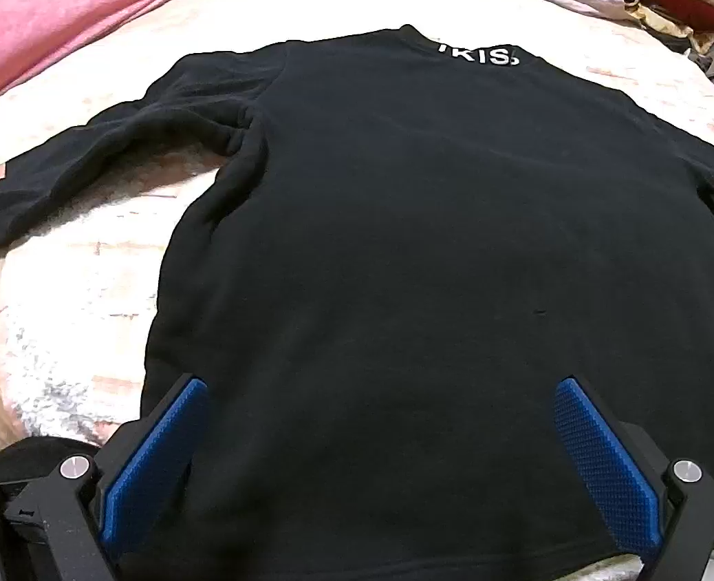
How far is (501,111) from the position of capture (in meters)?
0.304

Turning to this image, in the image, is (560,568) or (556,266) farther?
(556,266)

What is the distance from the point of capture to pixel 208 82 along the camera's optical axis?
276mm

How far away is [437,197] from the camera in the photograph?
0.772 feet

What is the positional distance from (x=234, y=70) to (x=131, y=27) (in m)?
0.352

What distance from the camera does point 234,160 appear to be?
21.7 centimetres

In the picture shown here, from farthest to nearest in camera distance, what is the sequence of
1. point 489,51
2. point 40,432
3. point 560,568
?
1. point 489,51
2. point 40,432
3. point 560,568

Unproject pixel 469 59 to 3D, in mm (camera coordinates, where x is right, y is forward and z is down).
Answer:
(108, 359, -224)

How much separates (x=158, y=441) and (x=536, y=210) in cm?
23.1

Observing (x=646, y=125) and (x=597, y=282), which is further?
(x=646, y=125)

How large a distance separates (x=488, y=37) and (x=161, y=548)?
58.2 centimetres

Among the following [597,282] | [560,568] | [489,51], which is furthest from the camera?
[489,51]

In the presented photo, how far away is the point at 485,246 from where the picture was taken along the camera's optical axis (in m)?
0.216

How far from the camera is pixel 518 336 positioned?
18.9cm

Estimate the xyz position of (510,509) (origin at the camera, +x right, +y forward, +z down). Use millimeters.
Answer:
(60, 147, 90)

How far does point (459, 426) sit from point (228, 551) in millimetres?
106

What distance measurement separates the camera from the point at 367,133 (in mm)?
266

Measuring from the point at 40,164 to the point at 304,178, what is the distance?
0.682 feet

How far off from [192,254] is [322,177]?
90mm

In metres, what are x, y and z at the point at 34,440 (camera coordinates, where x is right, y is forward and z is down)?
(-0.154, 0.149, 0.073)

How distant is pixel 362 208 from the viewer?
0.223 m

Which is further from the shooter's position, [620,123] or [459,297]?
[620,123]

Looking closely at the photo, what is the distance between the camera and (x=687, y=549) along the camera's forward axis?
0.043 meters
